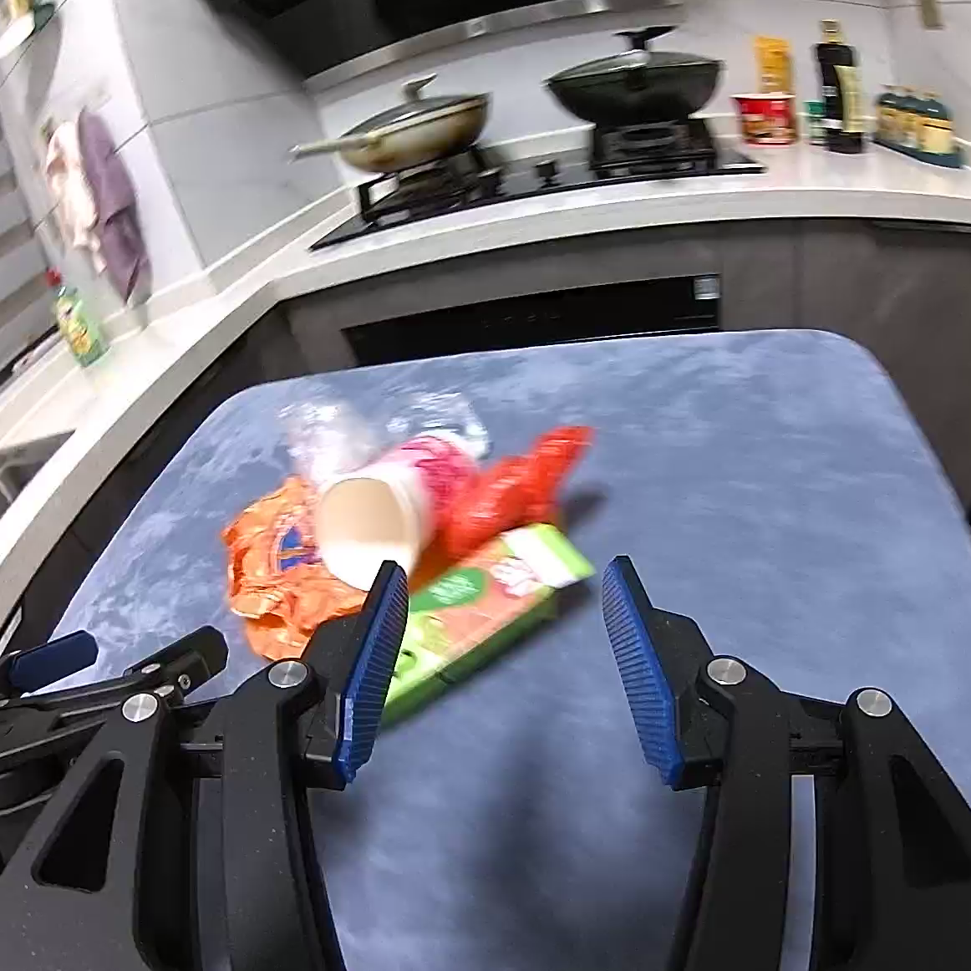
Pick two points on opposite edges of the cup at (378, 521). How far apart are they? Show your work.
Actual size: about 9.6 cm
Edge pixels: (320, 553), (477, 469)
Apparent size = sqrt((477 - 320)^2 + (553 - 469)^2) = 178 px
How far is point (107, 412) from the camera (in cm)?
51.1
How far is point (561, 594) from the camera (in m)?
0.262
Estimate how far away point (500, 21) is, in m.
0.847
